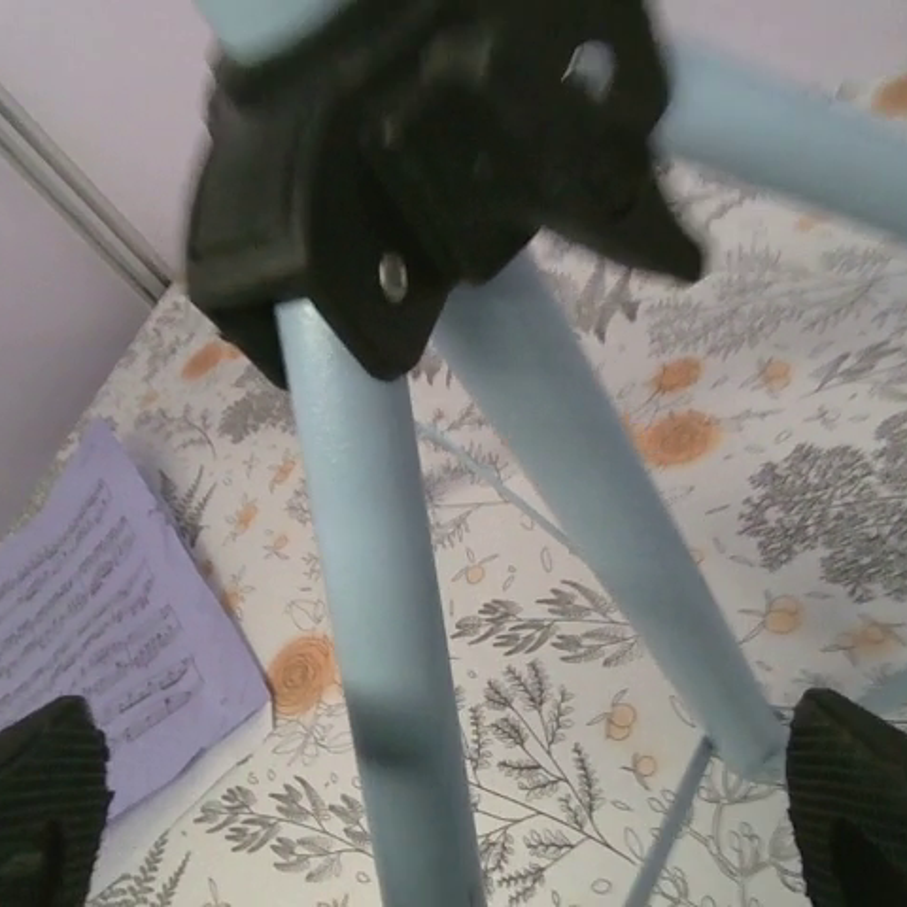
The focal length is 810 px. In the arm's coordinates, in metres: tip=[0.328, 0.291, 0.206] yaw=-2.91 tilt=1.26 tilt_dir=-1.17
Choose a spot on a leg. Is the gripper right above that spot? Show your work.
Leg: pixel (352, 410)
Where the gripper would land: (452, 749)
Gap right in the picture ≈ 0.008 m (as if seen from straight overhead; perspective puts the point's pixel left of the landing spot)
Gap up in the picture ≈ 0.020 m
Picture right, in the arm's axes = (cos(yaw), sin(yaw)) = (cos(-2.91), sin(-2.91)) = (-0.973, -0.230)
Picture up, in the arm's axes = (-sin(yaw), cos(yaw)) = (0.230, -0.973)
Move = gap right * picture right + gap up * picture up = 0.008 * (-0.973, -0.230) + 0.020 * (0.230, -0.973) = (-0.003, -0.021) m
Target = tip + move = (0.328, 0.291) + (-0.003, -0.021) = (0.325, 0.270) m
Length of the move = sqrt((-0.003)^2 + (-0.021)^2) = 0.021 m
Lined up (within 0.02 m)? 0.021 >= 0.02, so no
